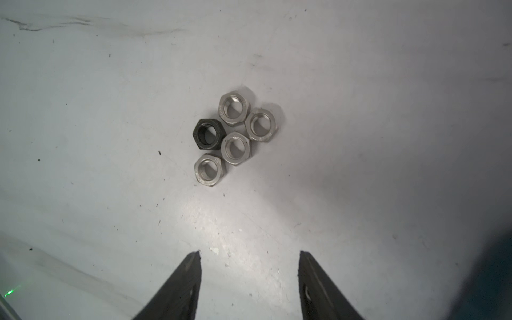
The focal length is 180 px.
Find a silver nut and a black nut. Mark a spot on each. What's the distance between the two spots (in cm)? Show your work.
Silver nut: pixel (235, 136), depth ≈ 14.2 cm
Black nut: pixel (205, 123), depth ≈ 14.3 cm
Difference across the image ≈ 2.6 cm
Depth difference = 14.3 − 14.2 = 0.1 cm
Straight-line distance = √(difference across the image² + depth difference²) = √(2.6² + 0.1²) = 2.6 cm
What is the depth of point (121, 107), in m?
0.170
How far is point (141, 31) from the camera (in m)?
0.165
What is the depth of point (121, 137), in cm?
17.1
